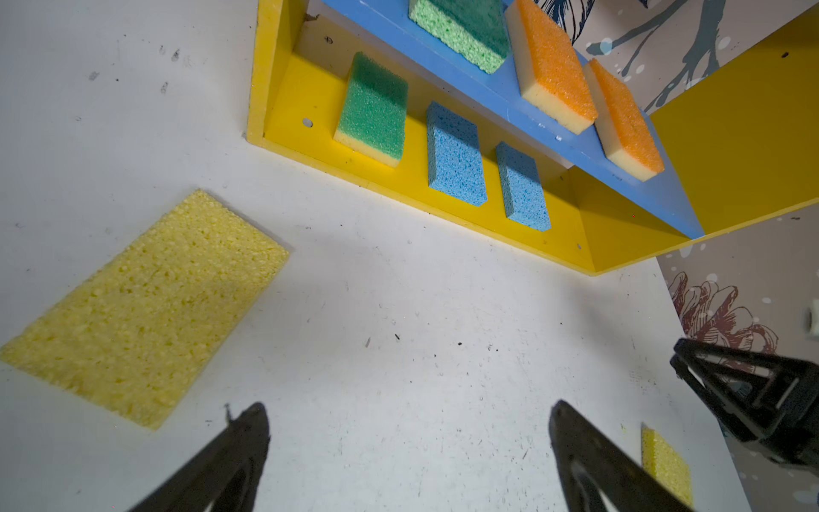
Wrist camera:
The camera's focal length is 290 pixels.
- Would turning the camera right swing it away from or toward the orange sponge at (629,148)?
= toward
- Suppose a robot labels objects in order along a horizontal pass, and the yellow sponge at (123,344) gets an earlier label than the orange sponge at (629,148). Did it start at the left or right?
= left
- Suppose the picture is drawn on a screen starting at its bottom row. Which shows up first, the yellow sponge at (123,344) or the orange sponge at (629,148)?
= the yellow sponge
- Advising a photographer using on-camera flash on two matching objects: which risks being overexposed, the green sponge at (373,114) or the yellow sponge at (123,344)?
= the yellow sponge
- If this image were a map with north pointing down, which of the yellow sponge at (123,344) or the green sponge at (373,114) would lie further north?
= the yellow sponge
- Would the lens need a shorter focus distance for the orange sponge at (629,148) than for the yellow sponge at (123,344)?
= no
